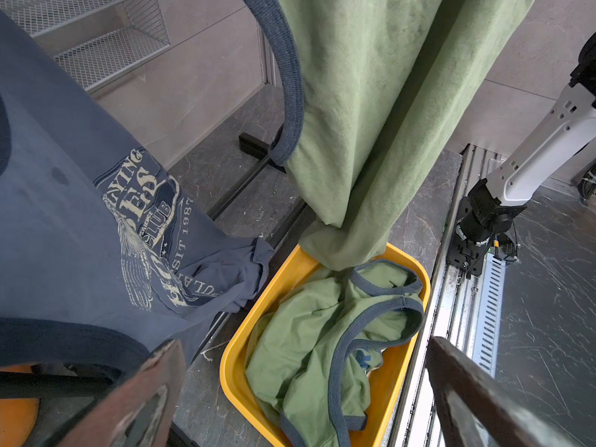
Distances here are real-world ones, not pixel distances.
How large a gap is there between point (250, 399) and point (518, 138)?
0.888m

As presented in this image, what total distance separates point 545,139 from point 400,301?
306 millimetres

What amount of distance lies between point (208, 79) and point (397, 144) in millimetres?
715

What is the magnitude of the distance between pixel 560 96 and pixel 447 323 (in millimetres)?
386

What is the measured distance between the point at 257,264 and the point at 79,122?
1.063 feet

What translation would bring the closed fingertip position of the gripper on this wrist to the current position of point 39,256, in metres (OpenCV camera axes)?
(-0.158, -0.028, 0.058)

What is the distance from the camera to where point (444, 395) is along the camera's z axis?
3.30 inches

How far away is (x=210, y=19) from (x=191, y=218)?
55.2 cm

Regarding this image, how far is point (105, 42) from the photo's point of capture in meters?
0.466

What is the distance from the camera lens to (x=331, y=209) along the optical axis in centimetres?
26.1

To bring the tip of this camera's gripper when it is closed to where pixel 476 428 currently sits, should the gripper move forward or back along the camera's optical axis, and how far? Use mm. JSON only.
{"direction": "back", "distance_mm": 28}

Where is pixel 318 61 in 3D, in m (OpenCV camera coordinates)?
(0.013, -0.098, 0.158)

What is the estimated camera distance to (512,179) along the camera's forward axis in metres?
0.410

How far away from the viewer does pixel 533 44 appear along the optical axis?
532mm

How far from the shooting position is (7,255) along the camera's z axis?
140mm

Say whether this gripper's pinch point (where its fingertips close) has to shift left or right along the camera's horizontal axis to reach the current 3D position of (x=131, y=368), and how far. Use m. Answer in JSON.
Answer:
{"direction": "left", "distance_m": 0.132}

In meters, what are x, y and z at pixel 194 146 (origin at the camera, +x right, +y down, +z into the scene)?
(-0.306, -0.216, 0.743)

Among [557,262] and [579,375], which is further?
[557,262]

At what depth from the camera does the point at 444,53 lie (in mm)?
161

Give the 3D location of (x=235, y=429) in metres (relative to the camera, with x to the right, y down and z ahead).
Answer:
(-0.096, 0.301, 0.406)

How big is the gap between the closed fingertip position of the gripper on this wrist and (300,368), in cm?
34.5

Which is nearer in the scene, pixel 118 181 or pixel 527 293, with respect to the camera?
pixel 118 181

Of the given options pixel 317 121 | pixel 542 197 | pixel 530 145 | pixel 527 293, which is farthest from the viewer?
pixel 542 197

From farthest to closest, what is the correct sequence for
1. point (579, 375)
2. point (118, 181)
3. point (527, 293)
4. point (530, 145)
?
point (527, 293)
point (579, 375)
point (530, 145)
point (118, 181)

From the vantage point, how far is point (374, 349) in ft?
1.341

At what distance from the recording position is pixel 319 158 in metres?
0.217

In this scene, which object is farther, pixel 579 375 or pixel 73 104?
pixel 579 375
